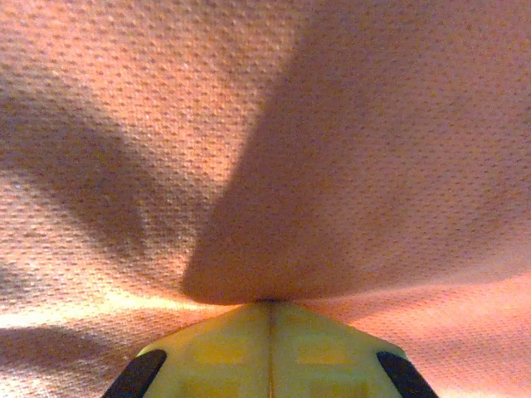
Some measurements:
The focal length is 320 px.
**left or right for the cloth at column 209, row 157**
left

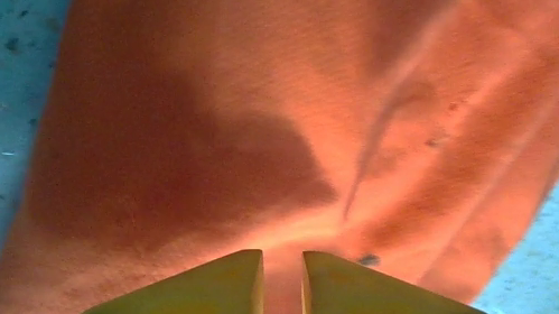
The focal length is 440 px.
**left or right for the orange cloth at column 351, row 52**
right

